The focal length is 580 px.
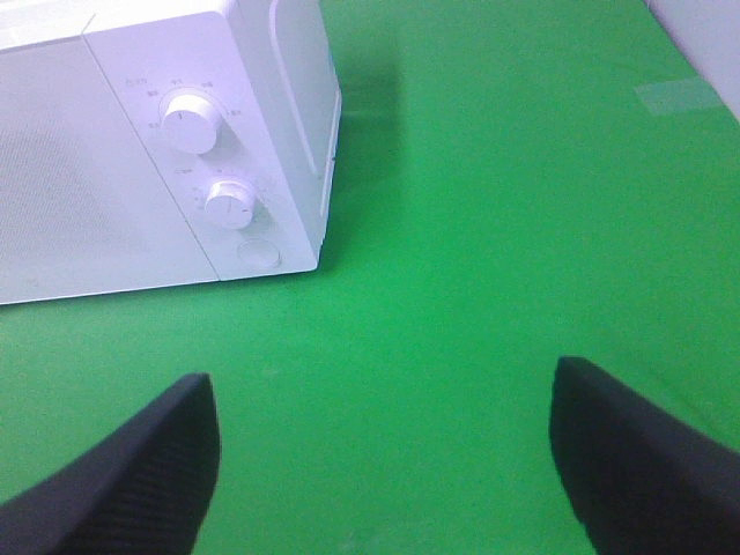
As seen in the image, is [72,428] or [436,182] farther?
[436,182]

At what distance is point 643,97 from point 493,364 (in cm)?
38.3

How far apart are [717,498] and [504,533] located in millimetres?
307

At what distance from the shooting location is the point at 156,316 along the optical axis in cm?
51.3

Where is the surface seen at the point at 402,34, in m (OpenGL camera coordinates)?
(0.046, 0.311, -0.815)

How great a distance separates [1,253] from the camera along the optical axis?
19.40 inches

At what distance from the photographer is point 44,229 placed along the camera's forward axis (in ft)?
1.557

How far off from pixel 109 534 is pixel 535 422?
0.347 meters

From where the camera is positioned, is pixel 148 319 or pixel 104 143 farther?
pixel 148 319

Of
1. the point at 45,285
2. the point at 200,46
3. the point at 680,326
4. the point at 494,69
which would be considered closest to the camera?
the point at 200,46

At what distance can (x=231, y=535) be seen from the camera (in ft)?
1.219

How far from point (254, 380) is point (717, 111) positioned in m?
0.529

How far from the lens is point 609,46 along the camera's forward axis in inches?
28.15

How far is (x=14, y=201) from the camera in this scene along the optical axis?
0.452 m

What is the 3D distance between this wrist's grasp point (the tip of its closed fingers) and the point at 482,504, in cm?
28.0

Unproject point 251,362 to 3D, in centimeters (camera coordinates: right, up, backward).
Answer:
(-9.5, -8.6, -46.3)

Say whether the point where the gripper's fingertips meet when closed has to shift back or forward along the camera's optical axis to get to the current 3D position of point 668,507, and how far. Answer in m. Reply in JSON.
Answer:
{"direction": "back", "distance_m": 0.038}

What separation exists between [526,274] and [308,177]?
20.3cm

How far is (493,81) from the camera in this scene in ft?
2.297

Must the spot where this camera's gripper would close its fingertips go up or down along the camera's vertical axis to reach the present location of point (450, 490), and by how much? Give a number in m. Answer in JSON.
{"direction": "down", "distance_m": 0.119}

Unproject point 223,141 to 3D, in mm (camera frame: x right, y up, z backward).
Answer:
(-102, 80, -406)

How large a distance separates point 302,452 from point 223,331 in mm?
137

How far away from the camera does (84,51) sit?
0.361 meters

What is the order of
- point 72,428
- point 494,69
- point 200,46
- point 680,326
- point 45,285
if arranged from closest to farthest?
point 72,428 < point 200,46 < point 680,326 < point 45,285 < point 494,69

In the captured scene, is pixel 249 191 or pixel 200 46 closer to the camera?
pixel 200 46

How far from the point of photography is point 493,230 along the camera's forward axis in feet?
1.729

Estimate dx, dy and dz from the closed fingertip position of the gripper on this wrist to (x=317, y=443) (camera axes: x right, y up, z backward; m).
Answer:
(-0.037, -0.100, -0.286)
